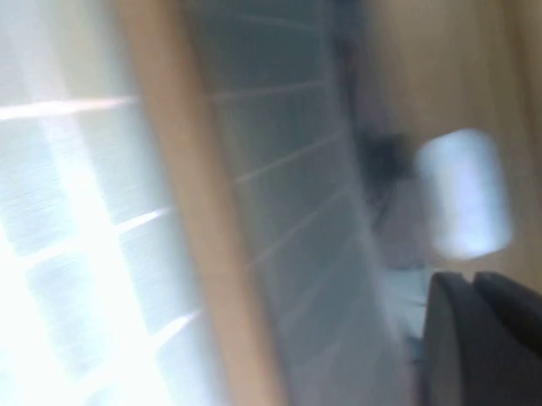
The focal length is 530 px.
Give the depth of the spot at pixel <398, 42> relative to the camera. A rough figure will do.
The spot at pixel <398, 42> sits about 16 cm away.
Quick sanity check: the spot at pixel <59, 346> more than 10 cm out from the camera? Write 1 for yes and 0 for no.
1
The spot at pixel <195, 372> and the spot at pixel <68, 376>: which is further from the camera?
Farther: the spot at pixel <195, 372>
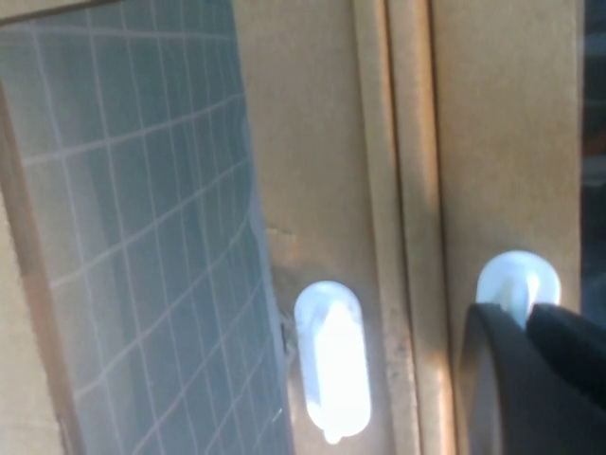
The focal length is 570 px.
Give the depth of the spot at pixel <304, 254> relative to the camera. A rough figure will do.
The spot at pixel <304, 254> sits about 13 cm away.
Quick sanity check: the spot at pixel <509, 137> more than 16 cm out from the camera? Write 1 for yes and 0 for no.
0
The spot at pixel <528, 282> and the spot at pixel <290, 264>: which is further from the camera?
Farther: the spot at pixel <290, 264>
